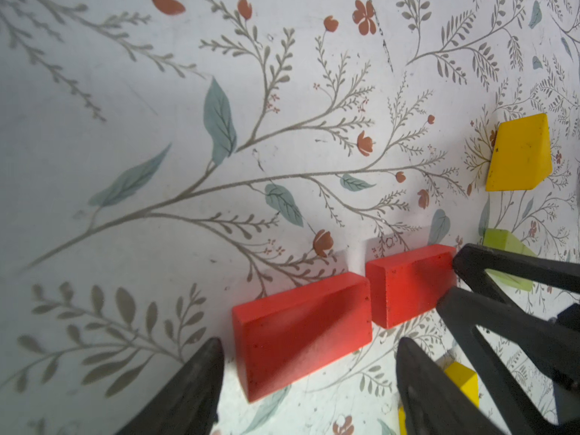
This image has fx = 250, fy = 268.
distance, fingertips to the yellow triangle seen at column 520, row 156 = 19 cm.
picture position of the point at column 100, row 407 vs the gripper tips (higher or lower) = Lower.
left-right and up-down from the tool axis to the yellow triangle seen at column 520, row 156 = 14 cm to the right, then 4 cm up.
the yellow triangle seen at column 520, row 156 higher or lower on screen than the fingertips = Higher.
